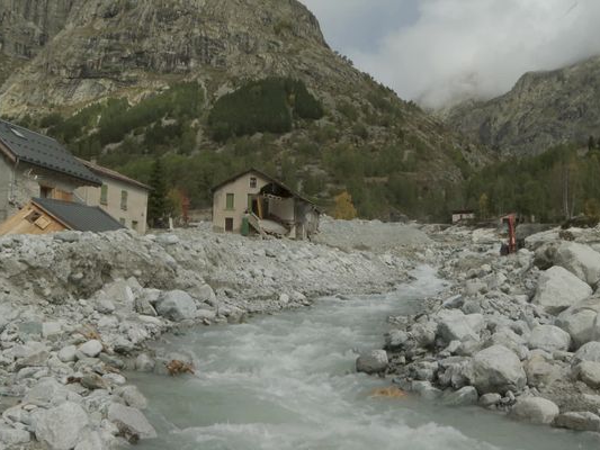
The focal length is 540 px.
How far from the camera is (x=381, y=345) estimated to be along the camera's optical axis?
56.3 feet

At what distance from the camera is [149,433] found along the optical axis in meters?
9.80

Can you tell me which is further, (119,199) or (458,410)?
(119,199)

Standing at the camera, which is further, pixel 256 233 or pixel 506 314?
pixel 256 233

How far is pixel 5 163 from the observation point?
27.1m

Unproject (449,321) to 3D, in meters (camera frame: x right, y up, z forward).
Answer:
(4.25, -2.73, 15.31)

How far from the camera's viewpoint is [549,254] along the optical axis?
22.6m

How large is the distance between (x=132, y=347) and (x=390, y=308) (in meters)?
13.4

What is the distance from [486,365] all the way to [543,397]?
1.26 metres

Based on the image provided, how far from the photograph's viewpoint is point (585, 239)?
140 ft

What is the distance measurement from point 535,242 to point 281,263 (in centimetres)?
2561

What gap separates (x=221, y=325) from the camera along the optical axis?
64.0 feet

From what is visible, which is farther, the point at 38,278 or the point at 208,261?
the point at 208,261

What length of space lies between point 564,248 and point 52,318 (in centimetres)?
1860

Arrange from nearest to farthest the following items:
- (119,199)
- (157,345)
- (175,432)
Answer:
(175,432)
(157,345)
(119,199)

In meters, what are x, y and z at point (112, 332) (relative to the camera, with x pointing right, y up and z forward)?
(-5.56, -3.18, 15.85)

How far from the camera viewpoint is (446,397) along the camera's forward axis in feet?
40.0

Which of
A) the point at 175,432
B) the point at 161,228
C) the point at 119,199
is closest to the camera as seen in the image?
the point at 175,432

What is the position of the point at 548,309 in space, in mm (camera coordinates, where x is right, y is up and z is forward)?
(8145, -2785, 17687)

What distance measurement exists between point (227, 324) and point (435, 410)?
9822 millimetres

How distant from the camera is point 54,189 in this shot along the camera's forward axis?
30.2m

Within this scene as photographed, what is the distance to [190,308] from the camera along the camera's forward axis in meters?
19.9

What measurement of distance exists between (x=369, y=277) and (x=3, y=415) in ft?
99.3
